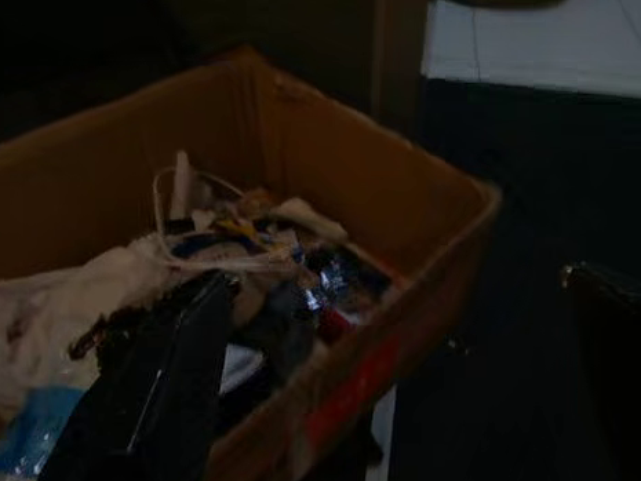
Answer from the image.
(1) The surface at column 97, row 422 vs the surface at column 345, row 403: is the first one nearer the camera?
(a) Yes
(b) No
Solution: (a)
(2) Please identify which of the crumpled white plastic bag at column 11, row 324 and the surface at column 94, row 444 is nearest the camera.
(a) the crumpled white plastic bag at column 11, row 324
(b) the surface at column 94, row 444
Solution: (b)
(3) Pick the nearer of the surface at column 83, row 410 and the surface at column 8, row 365.
(a) the surface at column 83, row 410
(b) the surface at column 8, row 365
Solution: (a)
(4) What's the 3D distance the surface at column 8, row 365 to the crumpled white plastic bag at column 11, row 324?
(a) 25 millimetres
(b) 41 millimetres
Solution: (b)
